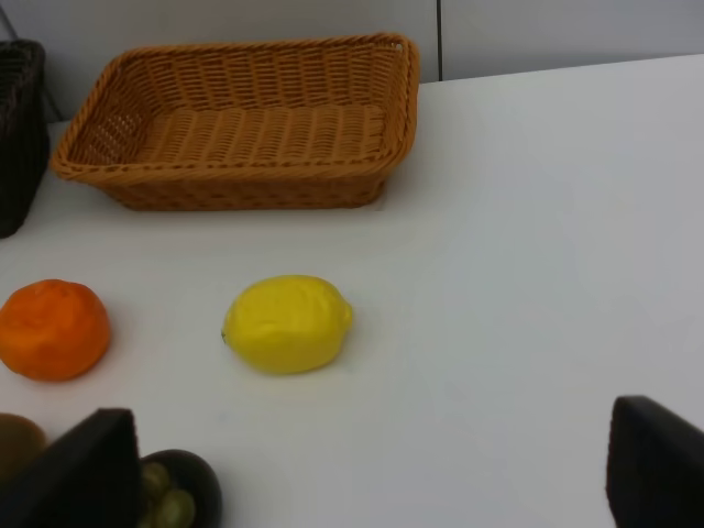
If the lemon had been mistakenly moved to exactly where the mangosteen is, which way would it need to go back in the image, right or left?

right

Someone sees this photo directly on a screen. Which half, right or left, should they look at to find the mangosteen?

left

